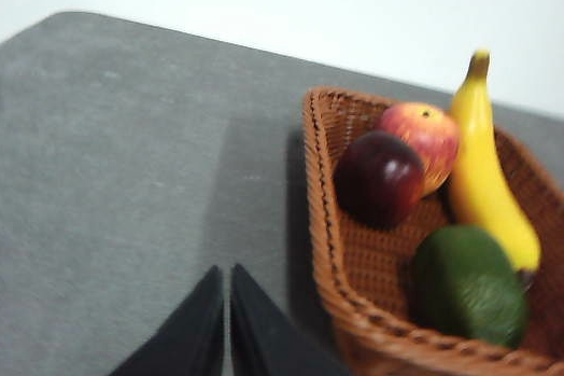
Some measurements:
> What vertical jog, in the gripper frame, puts the fingertips in line with the avocado?
7.9 centimeters down
> Do we move right or left to line up with the avocado?
Right
> Given the gripper's current pointing direction, how far ahead of the fingertips is the avocado?
Approx. 11.3 centimeters
> Given the gripper's current pointing direction, how far ahead of the fingertips is the banana?
Approx. 22.2 centimeters
> How far must the fingertips go to be at the wicker basket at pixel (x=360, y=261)?
Approx. 22.6 centimeters
> Relative to the hand, does the banana fall on the left or right?
Right
